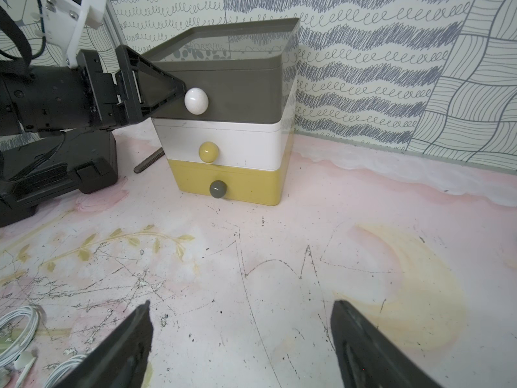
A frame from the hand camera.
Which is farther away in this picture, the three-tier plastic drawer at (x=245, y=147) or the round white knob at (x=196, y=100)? three-tier plastic drawer
